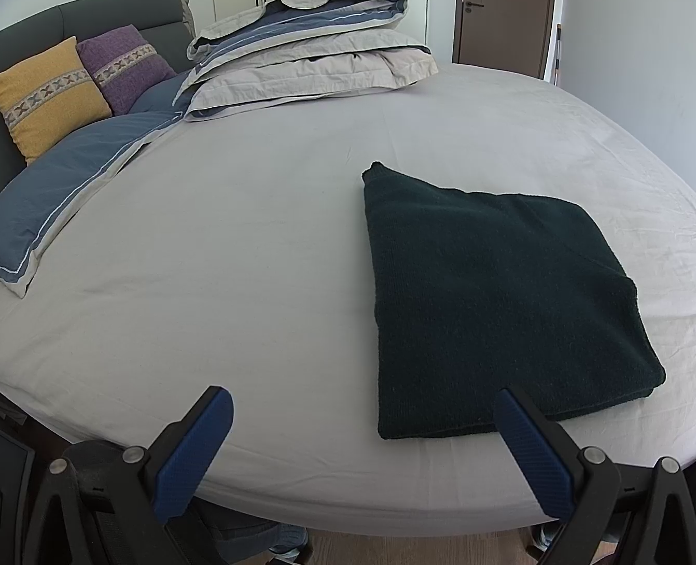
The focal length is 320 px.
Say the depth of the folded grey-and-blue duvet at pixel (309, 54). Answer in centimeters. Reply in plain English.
In camera coordinates, the folded grey-and-blue duvet at pixel (309, 54) has a depth of 69.0 cm.
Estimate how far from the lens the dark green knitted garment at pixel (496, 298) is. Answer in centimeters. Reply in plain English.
The dark green knitted garment at pixel (496, 298) has a depth from the camera of 22.5 cm.
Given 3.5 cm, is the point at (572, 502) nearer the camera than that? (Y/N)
N
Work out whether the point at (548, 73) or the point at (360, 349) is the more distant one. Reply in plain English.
Of the point at (548, 73) and the point at (360, 349), the one farther from the camera is the point at (548, 73).
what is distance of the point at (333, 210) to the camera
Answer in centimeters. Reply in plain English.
The point at (333, 210) is at a depth of 37.1 cm.
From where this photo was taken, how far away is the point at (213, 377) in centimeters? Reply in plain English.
Looking through the camera, the point at (213, 377) is about 23.2 cm away.
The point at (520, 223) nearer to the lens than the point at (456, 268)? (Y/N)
N
